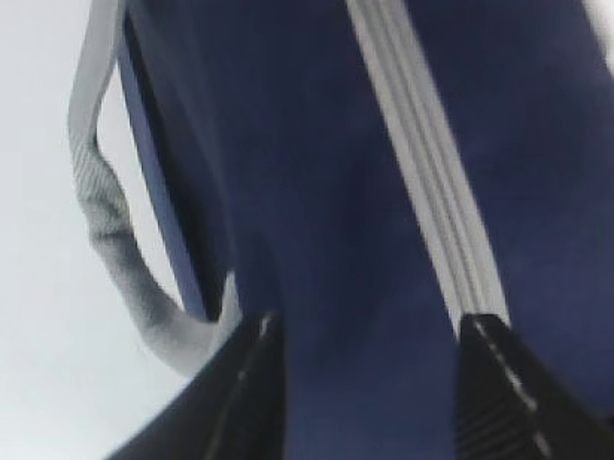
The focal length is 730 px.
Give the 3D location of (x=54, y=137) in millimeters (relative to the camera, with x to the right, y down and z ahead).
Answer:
(-137, -51, 409)

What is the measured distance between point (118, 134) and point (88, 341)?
111 millimetres

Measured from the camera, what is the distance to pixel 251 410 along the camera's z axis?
9.3 cm

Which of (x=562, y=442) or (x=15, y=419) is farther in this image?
(x=15, y=419)

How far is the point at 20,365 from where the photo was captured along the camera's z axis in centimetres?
40.6

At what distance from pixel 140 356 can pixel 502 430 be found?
0.334m

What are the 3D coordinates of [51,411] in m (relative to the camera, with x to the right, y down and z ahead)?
(-0.133, 0.094, 0.404)

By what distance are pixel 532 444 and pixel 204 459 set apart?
3.5 cm

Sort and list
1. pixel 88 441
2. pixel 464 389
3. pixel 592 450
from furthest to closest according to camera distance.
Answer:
pixel 88 441
pixel 464 389
pixel 592 450

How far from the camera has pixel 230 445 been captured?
0.083 metres

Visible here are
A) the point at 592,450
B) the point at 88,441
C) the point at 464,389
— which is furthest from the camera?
the point at 88,441

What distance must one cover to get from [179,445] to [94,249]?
1.103ft

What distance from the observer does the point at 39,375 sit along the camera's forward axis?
405 mm

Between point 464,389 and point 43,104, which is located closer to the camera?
point 464,389

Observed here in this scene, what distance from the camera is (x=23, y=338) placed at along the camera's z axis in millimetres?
407

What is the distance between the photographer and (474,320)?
11.3 centimetres

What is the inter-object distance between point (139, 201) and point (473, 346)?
0.317 m

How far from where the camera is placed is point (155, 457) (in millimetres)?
80

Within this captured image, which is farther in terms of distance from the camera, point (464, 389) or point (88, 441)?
point (88, 441)

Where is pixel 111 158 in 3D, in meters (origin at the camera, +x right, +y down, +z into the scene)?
(-0.106, -0.039, 0.404)

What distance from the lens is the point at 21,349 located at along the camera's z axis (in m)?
0.406

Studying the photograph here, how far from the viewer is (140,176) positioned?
40.0cm

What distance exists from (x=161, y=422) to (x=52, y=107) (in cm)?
35.5
